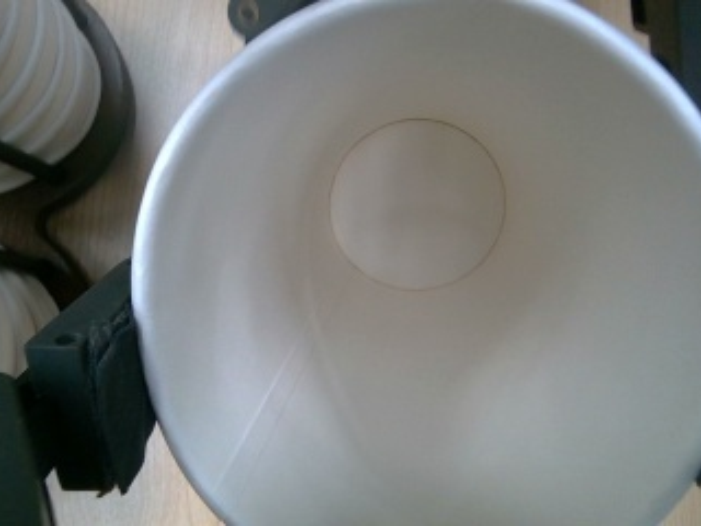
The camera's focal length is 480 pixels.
Identify whichever of the spot at pixel [47, 110] and the spot at pixel [106, 218] lies farther from the camera.

spot at pixel [106, 218]

Based on this photo, what's the distance between the spot at pixel [73, 272] and the spot at pixel [47, 110], in inches?

2.4

Camera-to-spot at pixel [64, 60] range, in inches?

6.2

Now determine: the spot at pixel [14, 266] or the spot at pixel [697, 47], which is farther from the camera?

spot at pixel [14, 266]

